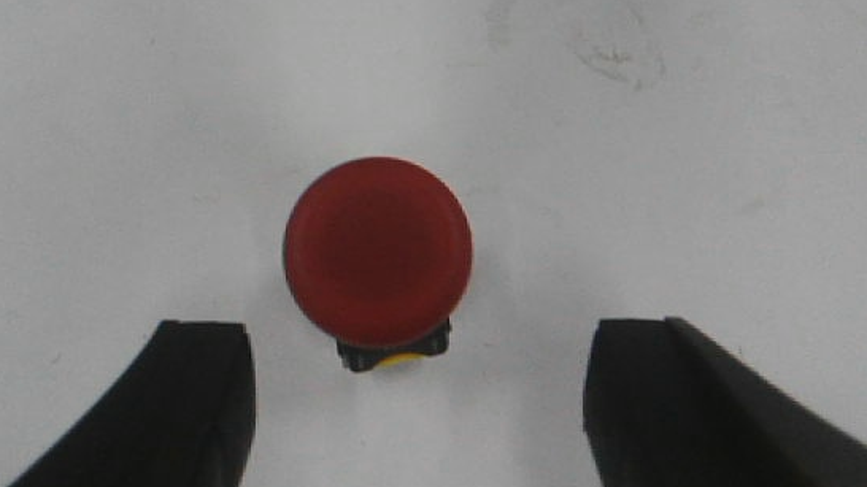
Q1. The red button — how wide is it in reality? Report lengths in centimeters. Digits only.
A1. 3.9

Q2. how far away is the red button from the camera in this shot
Report lengths in centimeters. Digits only.
A2. 16.2

